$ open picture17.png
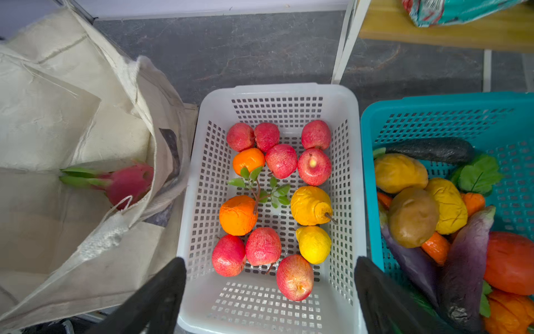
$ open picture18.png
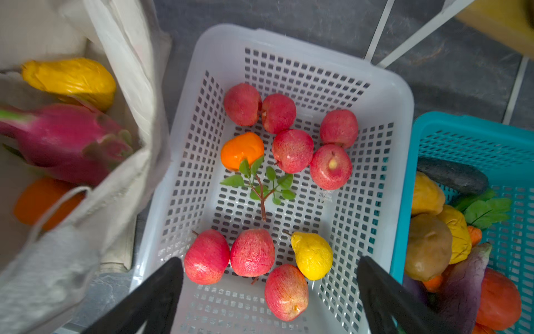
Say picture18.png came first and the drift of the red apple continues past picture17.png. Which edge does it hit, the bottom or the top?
The bottom
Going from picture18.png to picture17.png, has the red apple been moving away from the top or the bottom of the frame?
The top
